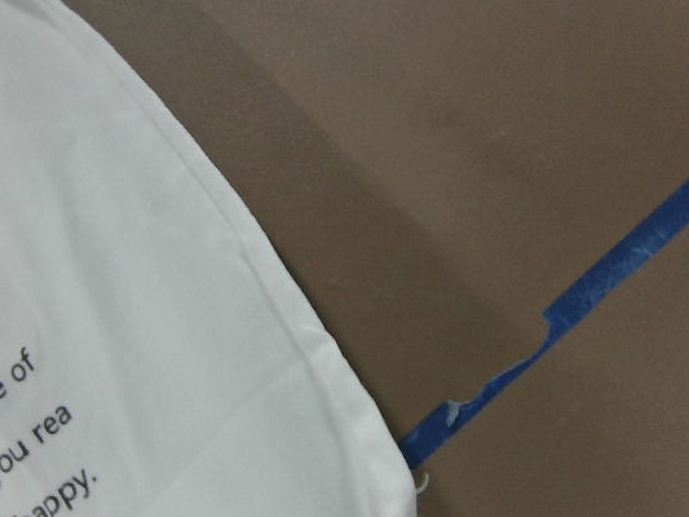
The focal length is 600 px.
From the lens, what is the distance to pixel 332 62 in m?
0.21

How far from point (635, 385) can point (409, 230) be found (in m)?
0.09

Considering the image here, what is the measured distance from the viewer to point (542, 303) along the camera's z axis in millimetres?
194

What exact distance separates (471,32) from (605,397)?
0.13m

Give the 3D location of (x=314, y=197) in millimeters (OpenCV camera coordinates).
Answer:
(-10, -21, 206)

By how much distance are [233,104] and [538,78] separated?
10.5cm

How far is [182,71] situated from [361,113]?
67 millimetres

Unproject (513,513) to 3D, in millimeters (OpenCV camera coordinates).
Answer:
(54, 82, 194)

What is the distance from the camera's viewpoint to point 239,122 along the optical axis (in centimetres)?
21.0

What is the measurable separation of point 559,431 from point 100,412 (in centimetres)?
15.5

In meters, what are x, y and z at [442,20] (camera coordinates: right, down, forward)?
(0.033, -0.081, 0.201)

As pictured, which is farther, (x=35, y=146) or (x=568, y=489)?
(x=35, y=146)

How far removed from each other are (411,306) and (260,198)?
0.06 m

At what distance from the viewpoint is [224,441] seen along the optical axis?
0.669 ft

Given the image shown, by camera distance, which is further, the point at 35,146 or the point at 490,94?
the point at 35,146

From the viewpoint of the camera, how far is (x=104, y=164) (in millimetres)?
213

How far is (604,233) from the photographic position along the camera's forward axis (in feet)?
0.63

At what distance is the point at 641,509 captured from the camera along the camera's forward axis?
0.19 m

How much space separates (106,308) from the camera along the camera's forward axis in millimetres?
211

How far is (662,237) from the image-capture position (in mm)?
190

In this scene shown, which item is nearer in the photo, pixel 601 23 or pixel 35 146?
pixel 601 23
